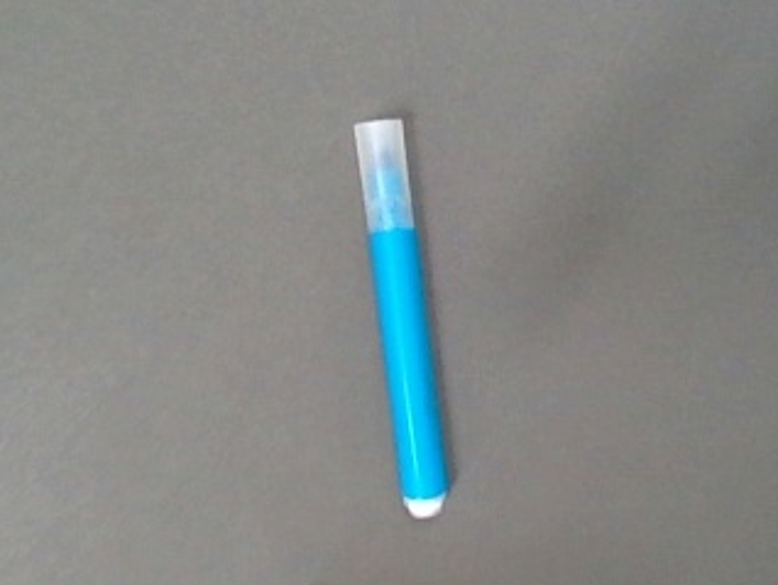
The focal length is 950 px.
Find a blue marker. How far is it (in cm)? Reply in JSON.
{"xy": [382, 150], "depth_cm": 30.3}
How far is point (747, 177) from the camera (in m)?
0.32
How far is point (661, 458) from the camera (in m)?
0.34
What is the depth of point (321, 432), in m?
0.33
